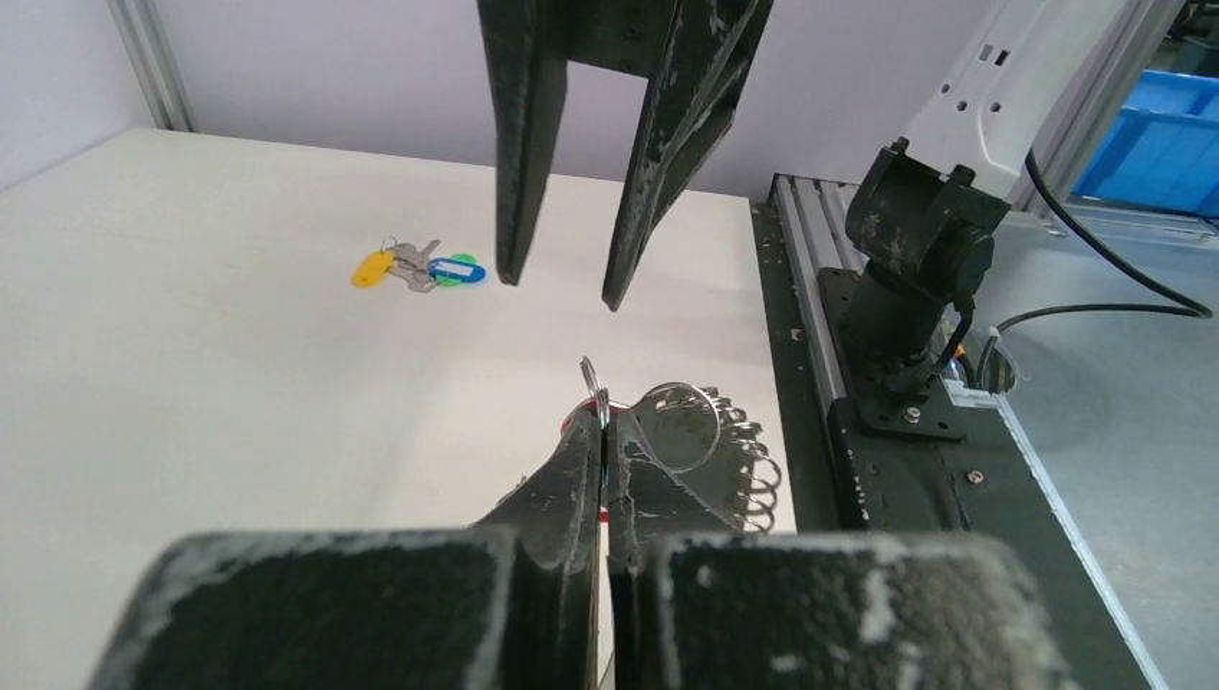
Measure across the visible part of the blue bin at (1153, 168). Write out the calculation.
Real size ≈ 14.5 cm
Edge pixels: (1146, 204), (1168, 74)
Size in pixels = √((1168 − 1146)² + (204 − 74)²) = 132 px
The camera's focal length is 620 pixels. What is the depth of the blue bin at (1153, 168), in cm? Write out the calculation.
Depth = focal length × real size ÷ size in pixels = 620 × 14.5 ÷ 132 = 68.1 cm
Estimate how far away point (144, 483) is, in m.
0.34
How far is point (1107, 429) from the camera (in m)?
0.44
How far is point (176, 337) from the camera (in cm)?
43.5
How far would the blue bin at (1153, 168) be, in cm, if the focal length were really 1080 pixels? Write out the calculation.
Depth = focal length × real size ÷ size in pixels = 1080 × 14.5 ÷ 132 = 118.6 cm
